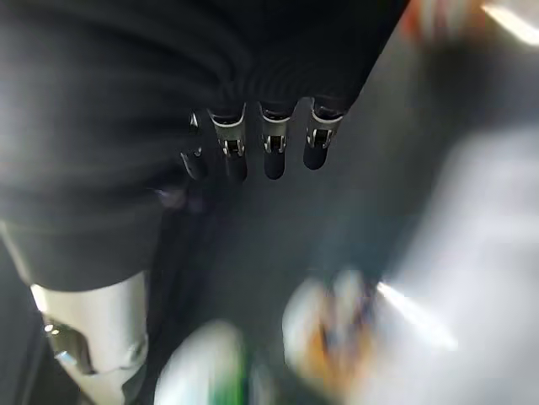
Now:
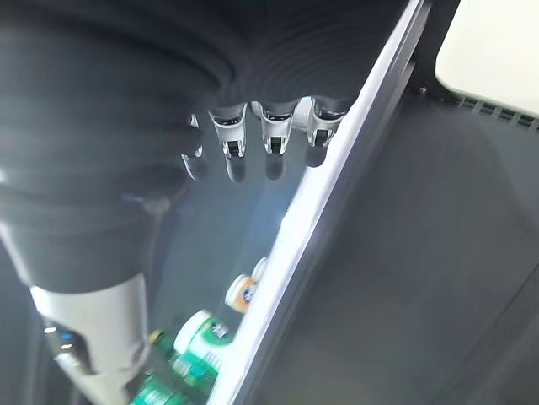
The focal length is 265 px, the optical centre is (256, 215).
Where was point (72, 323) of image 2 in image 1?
on the gripper
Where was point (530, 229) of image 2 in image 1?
out of view
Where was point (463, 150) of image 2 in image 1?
out of view
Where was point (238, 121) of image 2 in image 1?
on the gripper
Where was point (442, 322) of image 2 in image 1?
out of view
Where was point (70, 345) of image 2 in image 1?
on the gripper
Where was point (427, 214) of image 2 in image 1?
out of view
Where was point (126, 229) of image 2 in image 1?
on the gripper
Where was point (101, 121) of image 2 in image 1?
on the gripper
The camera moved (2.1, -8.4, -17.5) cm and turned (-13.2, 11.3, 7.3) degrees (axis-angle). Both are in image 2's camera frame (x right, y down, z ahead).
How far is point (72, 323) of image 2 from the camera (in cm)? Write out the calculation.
Match in image 1: it moves with the camera, so can't triangulate
Depth ≈ 7.4 cm
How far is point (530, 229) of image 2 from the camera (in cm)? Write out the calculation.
Match in image 1: out of view, so can't triangulate
Depth ≈ 38.1 cm
